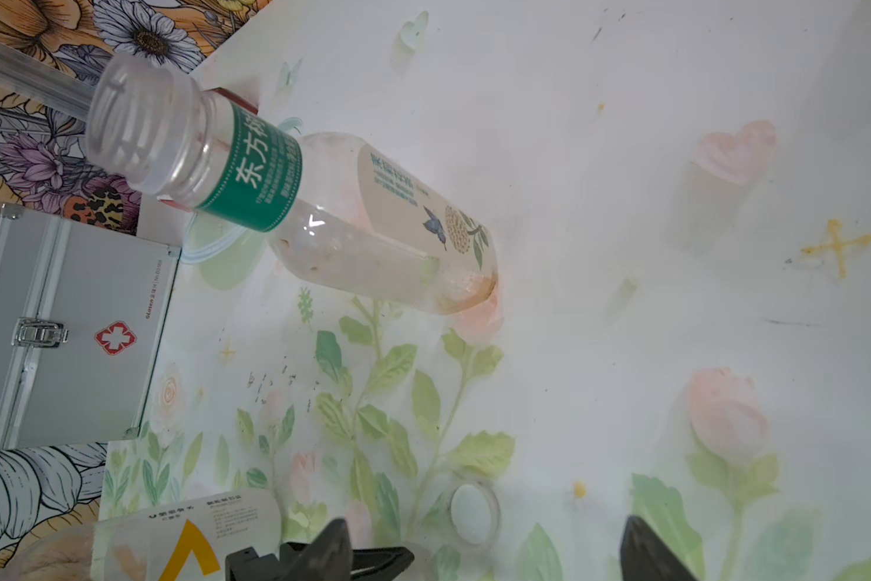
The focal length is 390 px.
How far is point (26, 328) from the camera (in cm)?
43.5
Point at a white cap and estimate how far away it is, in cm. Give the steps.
Position in the image: (144, 110)
Endpoints: (92, 103), (188, 142)
Span in pixels = sqrt((188 - 92)**2 + (142 - 103)**2) = 104 px
True span ~ 3.1 cm
Distance = focal length * true span / span in pixels = 390 * 3.1 / 104 = 11.6 cm
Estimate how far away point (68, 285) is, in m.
0.46
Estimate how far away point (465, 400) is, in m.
0.28
